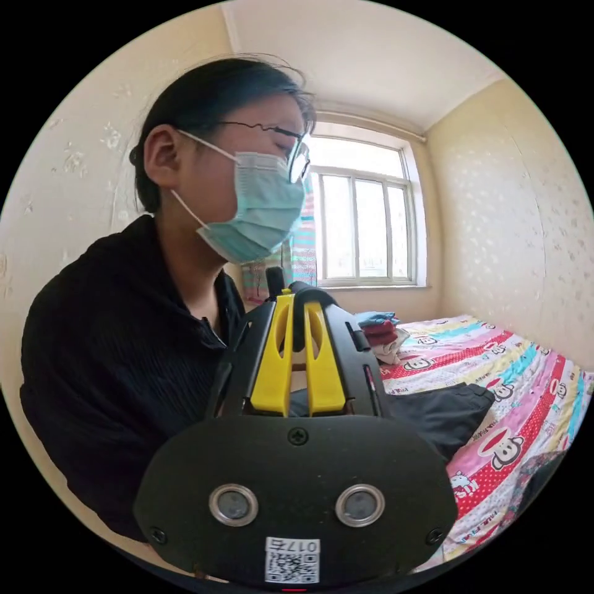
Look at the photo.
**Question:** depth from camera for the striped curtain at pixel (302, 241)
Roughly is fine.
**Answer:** ~1.6 meters.

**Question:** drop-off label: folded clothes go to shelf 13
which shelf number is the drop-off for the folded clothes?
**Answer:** The folded clothes go to shelf 13.

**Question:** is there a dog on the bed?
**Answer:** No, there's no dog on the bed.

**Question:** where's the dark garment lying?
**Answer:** On the bed, on the patterned bedding.

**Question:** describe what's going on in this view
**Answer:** A person in a dark top, glasses and a face mask sits in a small bedroom, with a black and yellow gripper in the foreground. Behind it is a bed with colorful cartoon monkey bedding, with folded clothes and a dark garment on it. Daylight comes in through a window at the back, and the walls have a light pattern.

